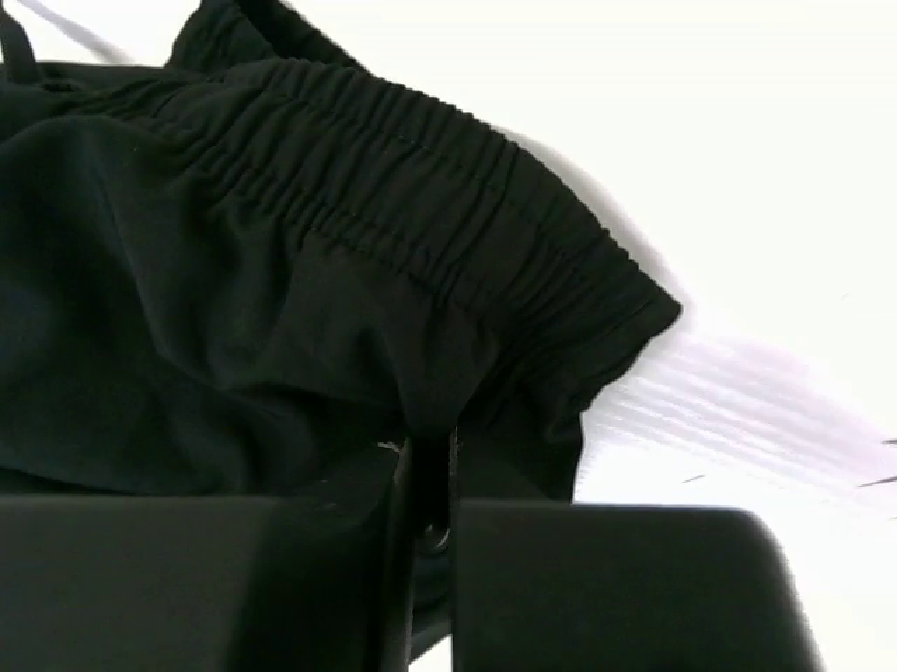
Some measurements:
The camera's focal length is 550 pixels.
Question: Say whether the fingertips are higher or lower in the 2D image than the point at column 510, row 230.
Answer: Lower.

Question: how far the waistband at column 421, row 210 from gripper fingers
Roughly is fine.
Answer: 5 cm.

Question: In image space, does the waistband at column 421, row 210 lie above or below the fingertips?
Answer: Above.

